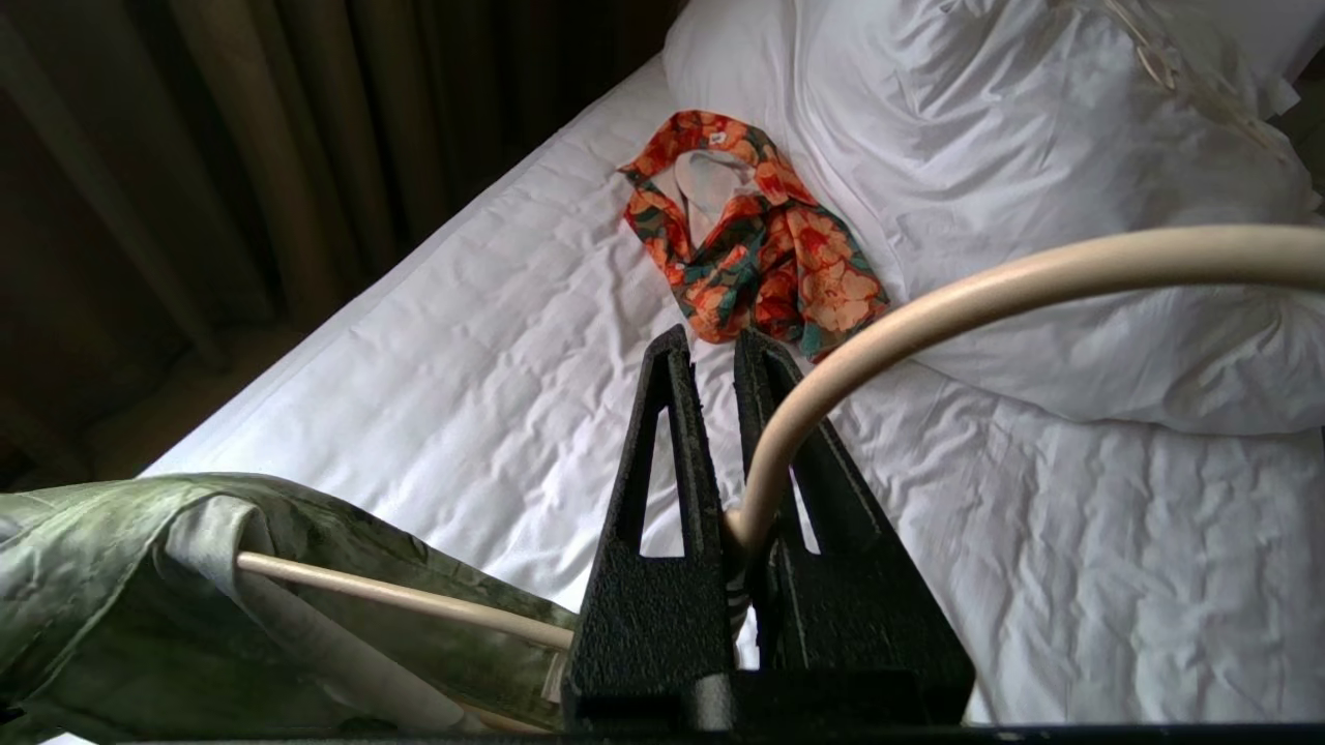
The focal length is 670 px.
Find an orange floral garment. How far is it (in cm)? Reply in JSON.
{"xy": [774, 275], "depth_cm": 81.0}
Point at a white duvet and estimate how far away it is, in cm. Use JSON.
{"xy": [1111, 539], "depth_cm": 73.2}
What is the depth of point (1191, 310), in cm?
73.9
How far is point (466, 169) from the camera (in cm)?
173.9
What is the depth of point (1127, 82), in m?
0.711
